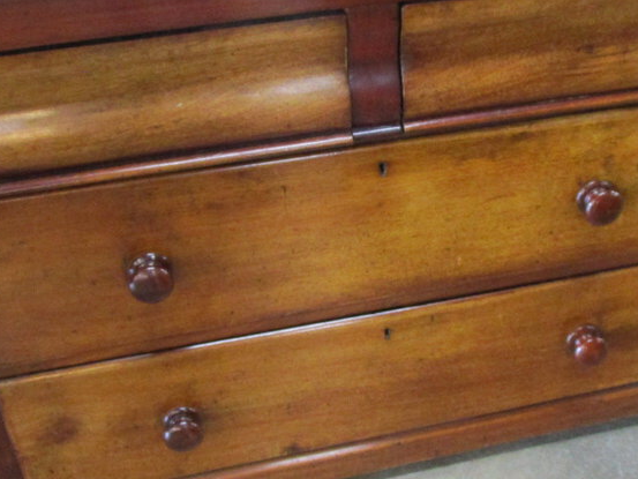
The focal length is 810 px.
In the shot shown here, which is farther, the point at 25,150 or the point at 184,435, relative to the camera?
the point at 184,435

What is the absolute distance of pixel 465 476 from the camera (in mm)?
1218

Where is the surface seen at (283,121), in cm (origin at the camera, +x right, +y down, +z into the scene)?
(-4, -13, 89)

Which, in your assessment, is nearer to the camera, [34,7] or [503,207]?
[34,7]

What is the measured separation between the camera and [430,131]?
0.92 meters

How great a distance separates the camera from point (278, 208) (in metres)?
0.94

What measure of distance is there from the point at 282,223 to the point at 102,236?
0.20m

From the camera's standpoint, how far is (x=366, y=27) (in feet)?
2.77

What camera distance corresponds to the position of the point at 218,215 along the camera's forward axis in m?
0.94

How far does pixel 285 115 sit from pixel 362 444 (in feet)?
1.71

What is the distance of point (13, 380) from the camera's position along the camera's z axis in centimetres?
101

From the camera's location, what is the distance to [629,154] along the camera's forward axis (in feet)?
3.27

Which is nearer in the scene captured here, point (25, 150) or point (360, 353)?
point (25, 150)

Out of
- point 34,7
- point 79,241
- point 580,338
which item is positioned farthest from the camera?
point 580,338

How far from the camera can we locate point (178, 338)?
1.02 m

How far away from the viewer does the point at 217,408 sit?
108 centimetres

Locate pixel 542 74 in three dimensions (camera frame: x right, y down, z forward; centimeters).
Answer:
(26, -19, 92)

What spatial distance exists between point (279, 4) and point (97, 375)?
0.51m

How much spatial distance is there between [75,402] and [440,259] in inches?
19.5

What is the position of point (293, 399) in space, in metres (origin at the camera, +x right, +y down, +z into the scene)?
(-0.03, 0.22, 1.10)

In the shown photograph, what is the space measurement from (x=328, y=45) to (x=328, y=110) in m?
0.07

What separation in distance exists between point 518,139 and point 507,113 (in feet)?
0.14

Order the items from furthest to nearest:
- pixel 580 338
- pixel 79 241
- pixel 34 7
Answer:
1. pixel 580 338
2. pixel 79 241
3. pixel 34 7
